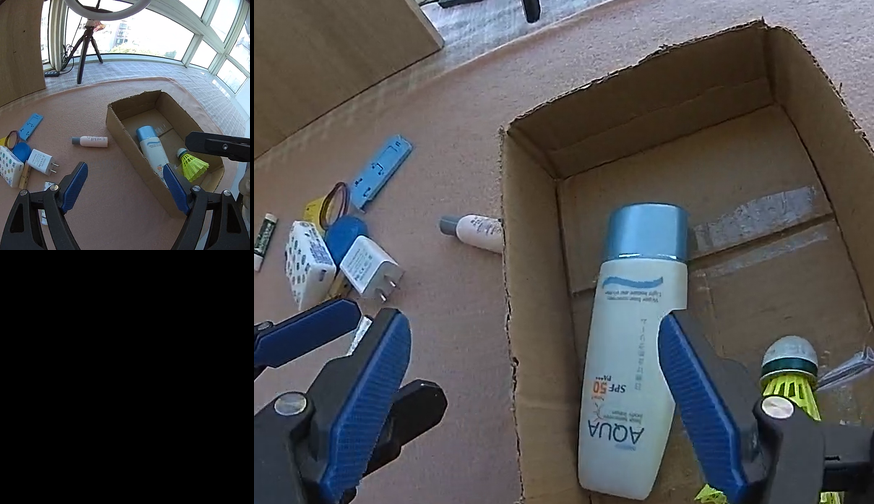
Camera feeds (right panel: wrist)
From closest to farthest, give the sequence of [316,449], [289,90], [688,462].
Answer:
[316,449], [688,462], [289,90]

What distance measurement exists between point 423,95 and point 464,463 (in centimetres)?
33.3

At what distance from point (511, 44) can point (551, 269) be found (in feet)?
0.762

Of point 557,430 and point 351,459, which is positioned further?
point 557,430

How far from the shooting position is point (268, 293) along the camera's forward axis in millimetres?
408

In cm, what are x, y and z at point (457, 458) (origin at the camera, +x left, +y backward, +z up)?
(6.3, -25.1, -13.0)

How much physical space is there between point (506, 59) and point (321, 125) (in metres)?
0.287

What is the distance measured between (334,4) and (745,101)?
41.0 centimetres

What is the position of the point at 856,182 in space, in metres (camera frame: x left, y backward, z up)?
(-0.134, -0.169, 0.027)

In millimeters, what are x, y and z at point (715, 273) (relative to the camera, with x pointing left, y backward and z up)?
(-79, -225, -13)

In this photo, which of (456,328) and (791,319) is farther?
(456,328)

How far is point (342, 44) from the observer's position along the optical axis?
1.350 ft

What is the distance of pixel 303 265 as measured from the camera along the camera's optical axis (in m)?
0.328

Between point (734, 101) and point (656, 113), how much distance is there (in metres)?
0.048

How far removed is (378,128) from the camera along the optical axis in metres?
0.419

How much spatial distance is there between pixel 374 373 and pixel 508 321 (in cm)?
10.7

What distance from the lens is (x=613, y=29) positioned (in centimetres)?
32.5

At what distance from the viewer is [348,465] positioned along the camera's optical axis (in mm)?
70

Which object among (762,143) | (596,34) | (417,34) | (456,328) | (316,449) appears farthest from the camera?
(417,34)

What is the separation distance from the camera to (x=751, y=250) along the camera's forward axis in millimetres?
220

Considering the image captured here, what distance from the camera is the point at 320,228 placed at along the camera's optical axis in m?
0.401

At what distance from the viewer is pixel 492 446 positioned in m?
0.245

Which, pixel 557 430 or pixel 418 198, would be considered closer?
pixel 557 430
